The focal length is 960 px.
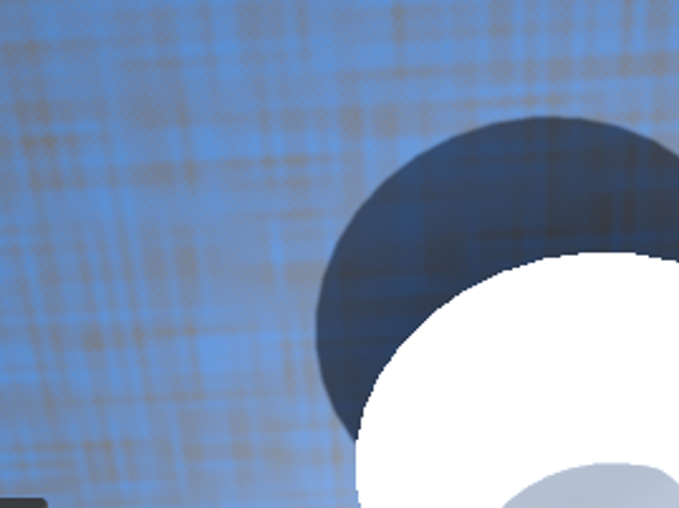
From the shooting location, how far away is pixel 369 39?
0.221 meters

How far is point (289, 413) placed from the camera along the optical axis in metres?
0.255

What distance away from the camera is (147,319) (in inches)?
9.71

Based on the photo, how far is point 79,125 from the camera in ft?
0.753

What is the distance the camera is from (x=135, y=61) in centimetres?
22.4

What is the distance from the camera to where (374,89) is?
225mm
